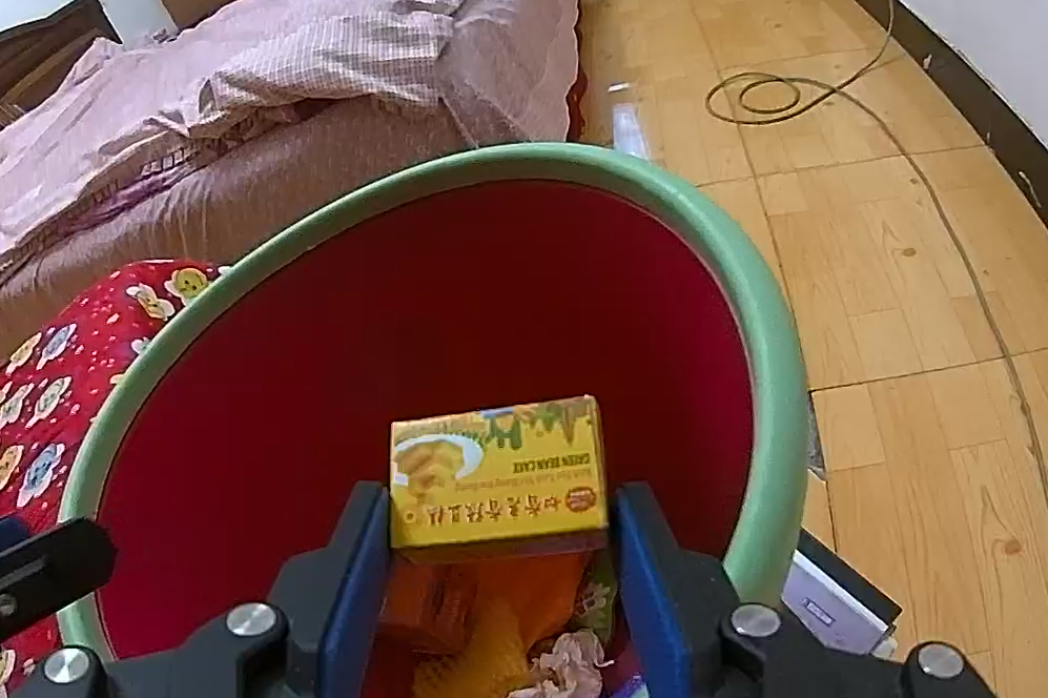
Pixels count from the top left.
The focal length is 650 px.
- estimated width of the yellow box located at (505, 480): 3 cm
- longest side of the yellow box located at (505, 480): 4 cm
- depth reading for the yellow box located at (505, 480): 11 cm
